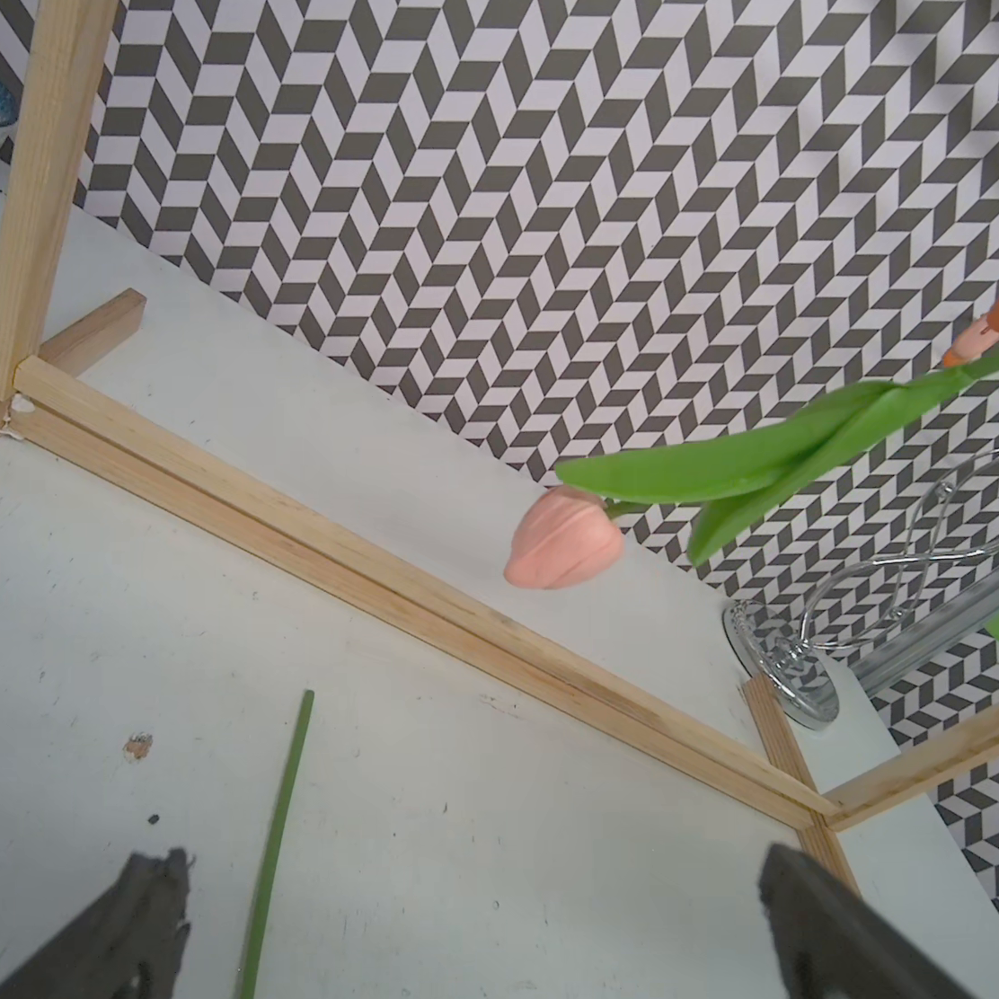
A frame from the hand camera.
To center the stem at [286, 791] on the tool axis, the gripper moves 0.069 metres left and 0.131 metres down.
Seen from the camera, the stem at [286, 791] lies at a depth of 0.267 metres.
